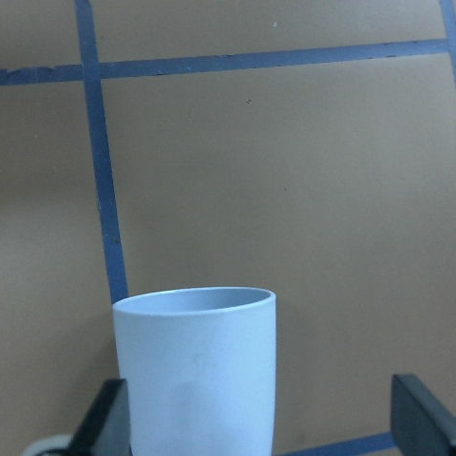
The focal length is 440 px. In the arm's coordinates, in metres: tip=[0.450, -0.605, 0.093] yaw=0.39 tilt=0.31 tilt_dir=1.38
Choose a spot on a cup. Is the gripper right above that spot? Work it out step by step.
Cup: at (196, 347)
Spot straight below the gripper: (244, 377)
Error right in the image ≈ -0.020 m
Error up in the image ≈ 0.014 m
Image right, in the arm's axes = (cos(yaw), sin(yaw)) = (cos(0.39), sin(0.39)) = (0.925, 0.380)
Image up, in the arm's axes = (-sin(yaw), cos(yaw)) = (-0.380, 0.925)
Move = error right × image right + error up × image up = -0.020 × (0.925, 0.380) + 0.014 × (-0.380, 0.925) = (-0.024, 0.005) m
New position = tip + move = (0.450, -0.605) + (-0.024, 0.005) = (0.426, -0.600) m
Distance to move = √((-0.024)² + 0.005²) = 0.025 m
Lined up (within 0.02 m)? 0.025 ≥ 0.02, so no
